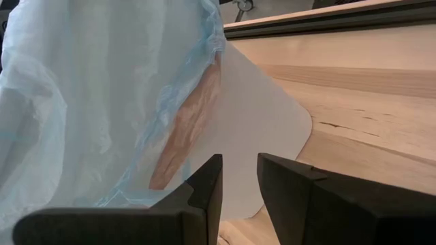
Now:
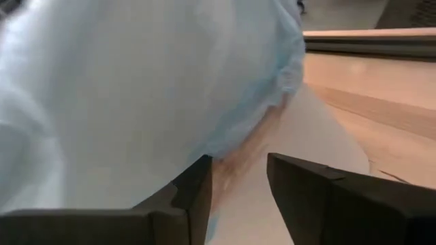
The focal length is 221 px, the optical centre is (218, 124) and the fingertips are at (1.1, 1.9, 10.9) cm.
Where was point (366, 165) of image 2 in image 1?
[309, 120]
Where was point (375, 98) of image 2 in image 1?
[310, 66]
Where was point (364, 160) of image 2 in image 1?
[306, 117]
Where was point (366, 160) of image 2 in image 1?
[309, 116]
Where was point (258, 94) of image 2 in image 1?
[194, 58]
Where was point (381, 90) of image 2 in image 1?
[314, 59]
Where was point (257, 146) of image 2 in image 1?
[208, 96]
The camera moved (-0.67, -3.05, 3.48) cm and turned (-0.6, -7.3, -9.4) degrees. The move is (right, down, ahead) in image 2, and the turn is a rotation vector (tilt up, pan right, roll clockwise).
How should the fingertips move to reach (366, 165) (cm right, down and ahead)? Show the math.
Same point in image 1: (309, 120)
Lens distortion: small
Corrected for the turn = (309, 120) rotated by (0.6, 7.3, 9.4) degrees = (343, 136)
Shift in y = 136 − 165 = -29 px
Pixels from centre = 136 − 124 = 12 px
Depth = (focal length × move down − pixels from centre × move ahead) / shift = (221 × (-3.05) − 12 × 3.48) / (-29) = (-674.05 − 41.76) / (-29) = -715.81 / (-29) = 24.7 cm
Right of the camera ≈ 16.7 cm
Down from the camera ≈ 4.6 cm
From the fingertips = (right, down, depth) − fingertips = (16.7, 4.6, 24.7) − (1.1, 1.9, 10.9) = (15.6, 2.7, 13.8) cm
Is that point where the fingertips would close? no
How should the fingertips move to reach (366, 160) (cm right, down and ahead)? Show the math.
Same point in image 1: (309, 116)
Lens distortion: small
Corrected for the turn = (309, 116) rotated by (0.6, 7.3, 9.4) degrees = (344, 131)
Shift in y = 131 − 160 = -29 px
Pixels from centre = 131 − 124 = 7 px
Depth = (focal length × move down − pixels from centre × move ahead) / shift = (221 × (-3.05) − 7 × 3.48) / (-29) = (-674.05 − 24.36) / (-29) = -698.41 / (-29) = 24.1 cm
Right of the camera ≈ 16.3 cm
Down from the camera ≈ 4.0 cm
From the fingertips = (right, down, depth) − fingertips = (16.3, 4.0, 24.1) − (1.1, 1.9, 10.9) = (15.2, 2.1, 13.2) cm
Is that point where the fingertips would close? no
